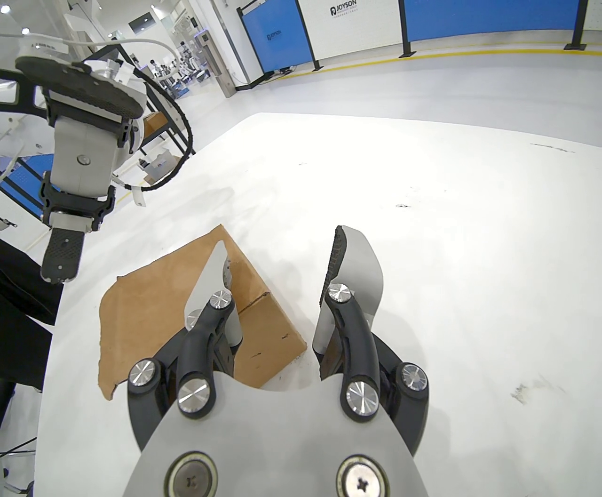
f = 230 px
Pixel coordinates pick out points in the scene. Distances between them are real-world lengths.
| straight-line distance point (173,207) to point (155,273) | 329 millimetres |
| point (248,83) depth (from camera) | 3492 millimetres |
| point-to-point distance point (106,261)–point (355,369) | 483 millimetres |
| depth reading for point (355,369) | 61 millimetres |
